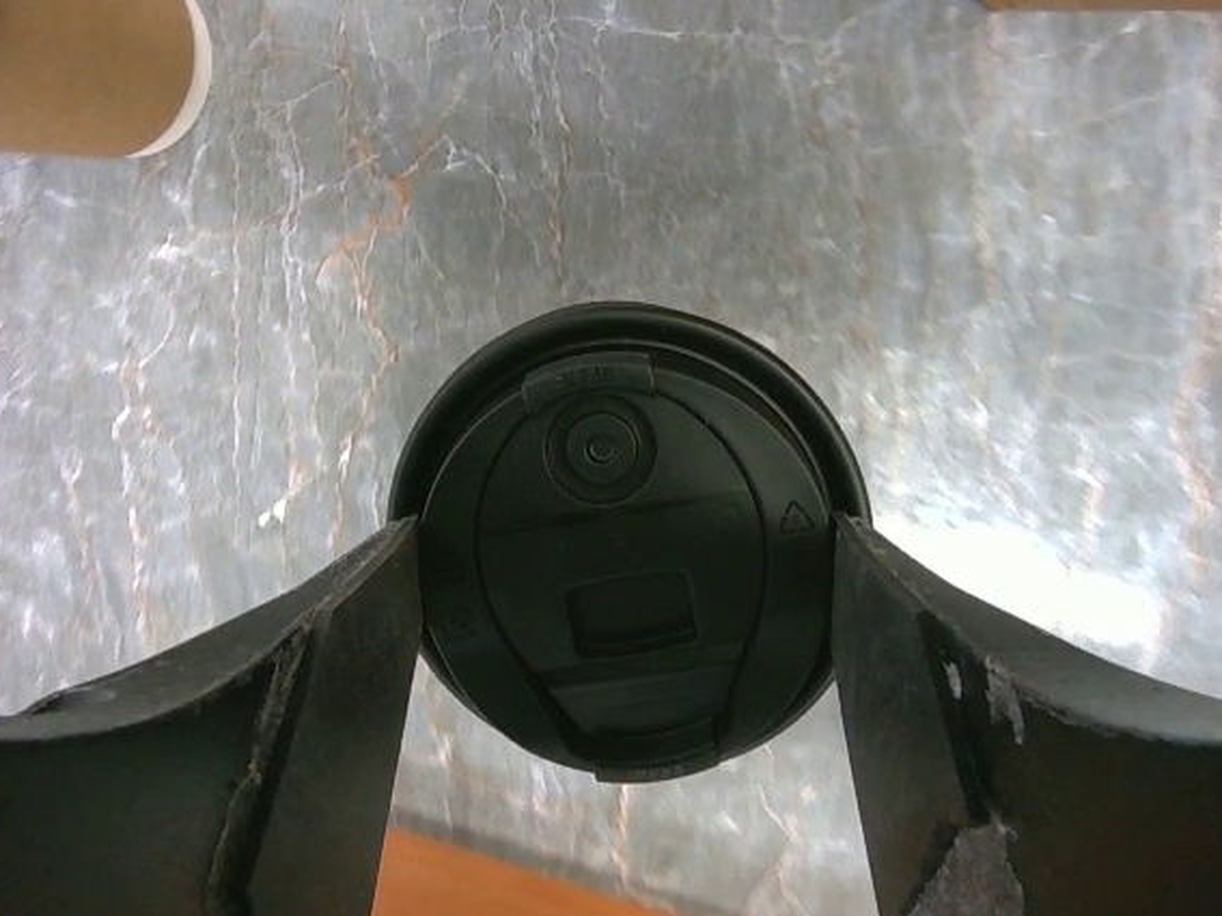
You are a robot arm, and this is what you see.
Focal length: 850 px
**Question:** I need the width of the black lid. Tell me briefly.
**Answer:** Just about 78 millimetres.

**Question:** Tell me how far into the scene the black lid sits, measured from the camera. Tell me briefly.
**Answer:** It's about 144 millimetres away.

